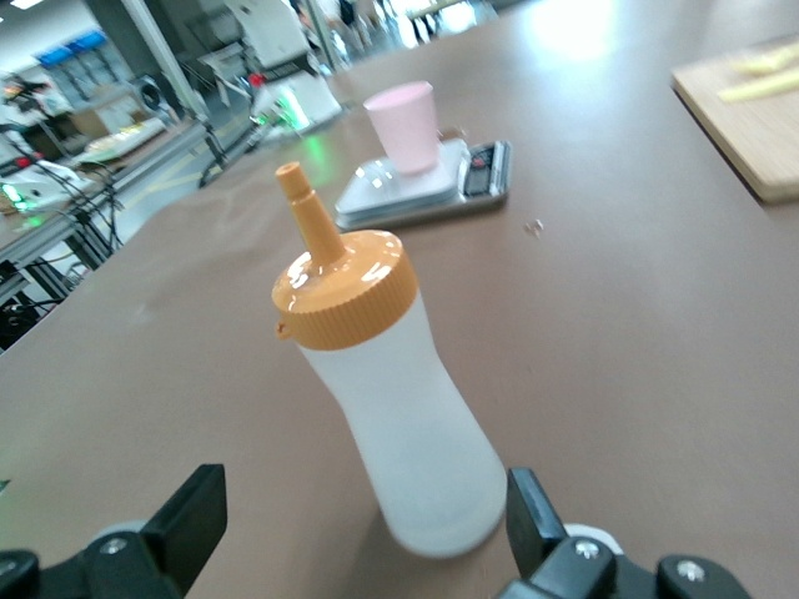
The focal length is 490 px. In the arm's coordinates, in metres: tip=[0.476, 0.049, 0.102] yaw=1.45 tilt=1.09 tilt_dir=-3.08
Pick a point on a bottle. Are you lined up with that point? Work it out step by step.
Bottle: pixel (347, 298)
Going straight down, the gripper lands: below the picture
Error right in the picture ≈ 0.012 m
Error up in the picture ≈ 0.030 m
Picture right, in the arm's axes = (cos(yaw), sin(yaw)) = (cos(1.45), sin(1.45)) = (0.121, 0.993)
Picture up, in the arm's axes = (-sin(yaw), cos(yaw)) = (-0.993, 0.121)
Move = error right × picture right + error up × picture up = 0.012 × (0.121, 0.993) + 0.030 × (-0.993, 0.121) = (-0.028, 0.016) m
Target = tip + move = (0.476, 0.049) + (-0.028, 0.016) = (0.448, 0.065) m
Length of the move = √((-0.028)² + 0.016²) = 0.032 m
Lined up (within 0.02 m)? 0.032 ≥ 0.02, so no
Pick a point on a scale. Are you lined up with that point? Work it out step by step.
Scale: pixel (470, 177)
Going straight down, the gripper lands: below the picture
Error right in the picture ≈ 0.067 m
Error up in the picture ≈ 0.424 m
Picture right, in the arm's axes = (cos(yaw), sin(yaw)) = (cos(1.45), sin(1.45)) = (0.121, 0.993)
Picture up, in the arm's axes = (-sin(yaw), cos(yaw)) = (-0.993, 0.121)
Move = error right × picture right + error up × picture up = 0.067 × (0.121, 0.993) + 0.424 × (-0.993, 0.121) = (-0.413, 0.118) m
Target = tip + move = (0.476, 0.049) + (-0.413, 0.118) = (0.063, 0.167) m
Length of the move = √((-0.413)² + 0.118²) = 0.430 m
Lined up (within 0.02 m)? 0.430 ≥ 0.02, so no
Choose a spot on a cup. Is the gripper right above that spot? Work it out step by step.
Cup: pixel (401, 111)
Going straight down, the gripper lands: below the picture
Error right in the picture ≈ 0.018 m
Error up in the picture ≈ 0.434 m
Picture right, in the arm's axes = (cos(yaw), sin(yaw)) = (cos(1.45), sin(1.45)) = (0.121, 0.993)
Picture up, in the arm's axes = (-sin(yaw), cos(yaw)) = (-0.993, 0.121)
Move = error right × picture right + error up × picture up = 0.018 × (0.121, 0.993) + 0.434 × (-0.993, 0.121) = (-0.429, 0.070) m
Target = tip + move = (0.476, 0.049) + (-0.429, 0.070) = (0.047, 0.119) m
Length of the move = √((-0.429)² + 0.070²) = 0.435 m
Lined up (within 0.02 m)? 0.435 ≥ 0.02, so no
